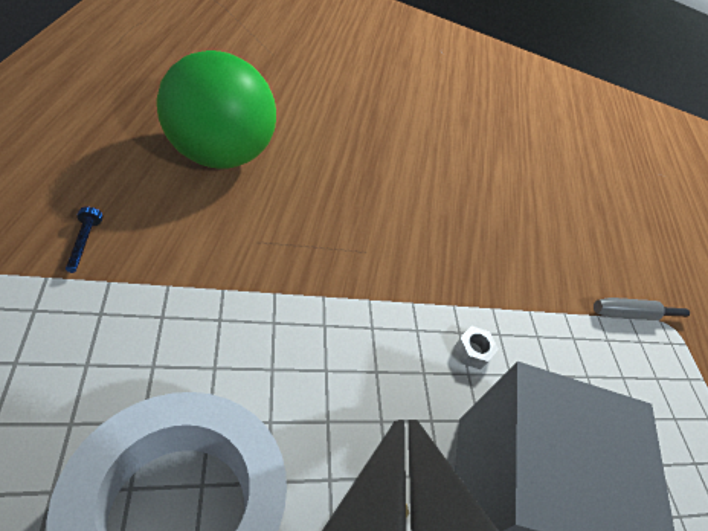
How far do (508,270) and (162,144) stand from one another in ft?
0.501

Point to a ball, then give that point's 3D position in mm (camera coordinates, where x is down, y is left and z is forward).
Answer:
(215, 109), at (-54, 47, 181)

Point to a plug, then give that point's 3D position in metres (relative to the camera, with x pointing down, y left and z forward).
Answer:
(637,308), at (0.019, -0.122, 0.208)

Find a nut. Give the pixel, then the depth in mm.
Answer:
(481,342), 186 mm

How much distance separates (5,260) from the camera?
0.552 feet

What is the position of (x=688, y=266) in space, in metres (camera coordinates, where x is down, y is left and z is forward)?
(0.000, -0.174, 0.249)

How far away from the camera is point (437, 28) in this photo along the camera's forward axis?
341 mm

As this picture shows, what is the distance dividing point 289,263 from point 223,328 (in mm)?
36

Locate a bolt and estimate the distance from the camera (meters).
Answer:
(83, 235), 0.174 meters

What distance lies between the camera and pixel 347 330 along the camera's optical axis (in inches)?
7.06

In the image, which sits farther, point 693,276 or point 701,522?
point 693,276

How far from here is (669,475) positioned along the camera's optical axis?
0.172 meters

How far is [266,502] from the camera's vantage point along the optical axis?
4.83 inches

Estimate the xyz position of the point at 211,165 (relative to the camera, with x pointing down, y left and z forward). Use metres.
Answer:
(-0.038, 0.053, 0.199)

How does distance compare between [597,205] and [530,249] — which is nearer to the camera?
[530,249]

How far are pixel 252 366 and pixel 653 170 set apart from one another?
0.894ft

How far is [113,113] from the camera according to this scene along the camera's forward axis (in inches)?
8.60

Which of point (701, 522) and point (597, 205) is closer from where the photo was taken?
point (701, 522)

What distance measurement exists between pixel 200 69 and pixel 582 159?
0.213 metres

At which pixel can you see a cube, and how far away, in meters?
(565,461), 0.120 meters

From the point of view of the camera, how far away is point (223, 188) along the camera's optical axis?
0.207 m

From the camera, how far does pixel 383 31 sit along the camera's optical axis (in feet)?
1.048
